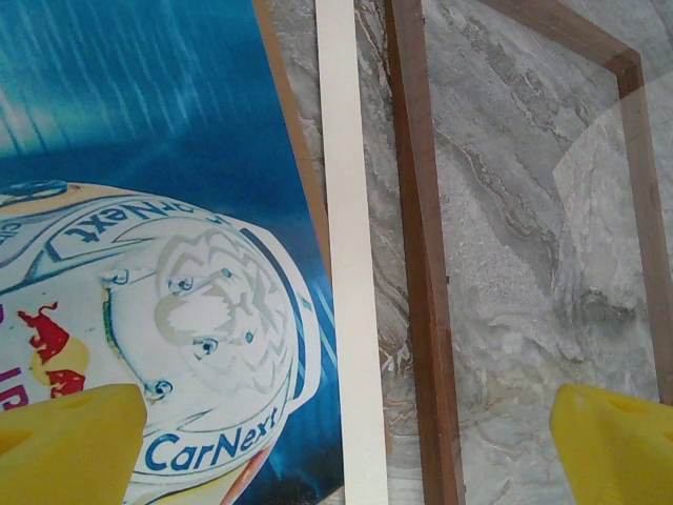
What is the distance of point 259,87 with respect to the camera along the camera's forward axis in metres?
0.189

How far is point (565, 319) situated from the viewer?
315 millimetres

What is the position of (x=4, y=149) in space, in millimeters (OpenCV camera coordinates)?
(-110, -34, 134)

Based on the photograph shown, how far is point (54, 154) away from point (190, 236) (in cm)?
5.3

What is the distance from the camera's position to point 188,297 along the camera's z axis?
0.528 feet

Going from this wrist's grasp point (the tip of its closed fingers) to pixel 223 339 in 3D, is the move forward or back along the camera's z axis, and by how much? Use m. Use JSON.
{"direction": "forward", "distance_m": 0.074}

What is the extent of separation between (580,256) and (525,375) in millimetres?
125

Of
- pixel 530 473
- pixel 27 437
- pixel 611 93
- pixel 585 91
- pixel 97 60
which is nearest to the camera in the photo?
pixel 27 437

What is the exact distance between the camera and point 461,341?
0.812 ft

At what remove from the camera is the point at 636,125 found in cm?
43.8

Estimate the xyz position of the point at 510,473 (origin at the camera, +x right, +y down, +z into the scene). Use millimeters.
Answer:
(107, 140, 260)

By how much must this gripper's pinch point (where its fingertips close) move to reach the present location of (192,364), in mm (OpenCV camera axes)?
(-59, 8, 66)

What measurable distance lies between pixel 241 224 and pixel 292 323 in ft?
0.161

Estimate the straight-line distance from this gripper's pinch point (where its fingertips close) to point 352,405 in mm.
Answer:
112

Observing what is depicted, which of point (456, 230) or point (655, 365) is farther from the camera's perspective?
point (655, 365)

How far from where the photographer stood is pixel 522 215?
0.978 ft

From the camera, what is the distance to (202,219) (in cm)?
16.7

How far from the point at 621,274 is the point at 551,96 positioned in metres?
0.176

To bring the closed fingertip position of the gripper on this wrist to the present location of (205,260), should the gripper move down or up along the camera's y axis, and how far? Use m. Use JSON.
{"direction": "up", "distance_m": 0.032}

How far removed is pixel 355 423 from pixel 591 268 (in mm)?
264

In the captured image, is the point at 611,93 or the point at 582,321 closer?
the point at 582,321

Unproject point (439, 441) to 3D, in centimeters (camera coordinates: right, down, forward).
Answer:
(5.3, 10.3, 22.5)

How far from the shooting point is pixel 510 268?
0.284m

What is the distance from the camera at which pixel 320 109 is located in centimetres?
20.9

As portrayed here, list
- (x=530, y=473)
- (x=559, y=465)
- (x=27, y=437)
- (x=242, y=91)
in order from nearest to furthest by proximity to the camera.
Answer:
(x=27, y=437) → (x=242, y=91) → (x=530, y=473) → (x=559, y=465)

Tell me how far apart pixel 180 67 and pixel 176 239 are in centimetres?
7.2

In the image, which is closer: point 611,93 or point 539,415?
point 539,415
